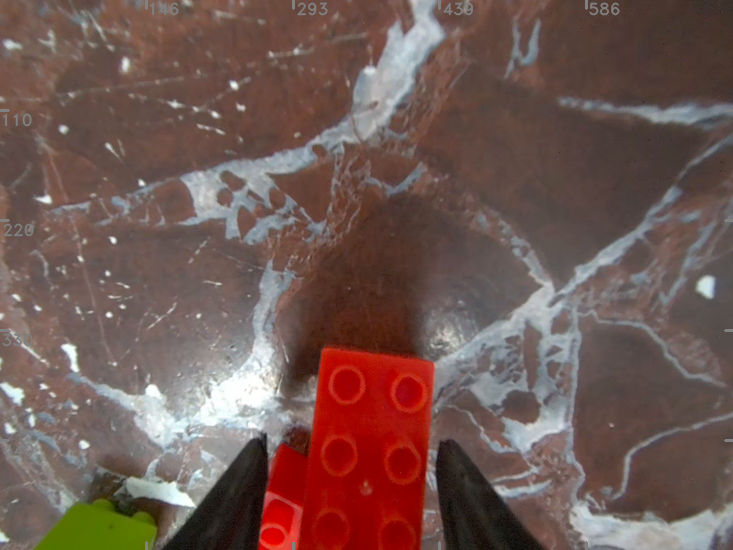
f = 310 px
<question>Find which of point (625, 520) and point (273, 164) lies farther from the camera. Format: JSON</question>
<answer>{"value": "point (625, 520)"}</answer>
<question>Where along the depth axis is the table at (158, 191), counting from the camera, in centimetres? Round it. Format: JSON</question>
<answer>{"value_cm": 9}</answer>
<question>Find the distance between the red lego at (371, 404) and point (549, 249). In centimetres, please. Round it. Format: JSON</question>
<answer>{"value_cm": 7}</answer>
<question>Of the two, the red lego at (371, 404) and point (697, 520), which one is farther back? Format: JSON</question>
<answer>{"value": "point (697, 520)"}</answer>
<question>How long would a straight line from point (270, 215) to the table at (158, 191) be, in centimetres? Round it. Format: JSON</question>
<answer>{"value_cm": 3}</answer>
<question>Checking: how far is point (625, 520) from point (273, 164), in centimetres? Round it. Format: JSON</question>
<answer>{"value_cm": 18}</answer>
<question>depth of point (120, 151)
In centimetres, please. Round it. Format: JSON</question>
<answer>{"value_cm": 9}</answer>
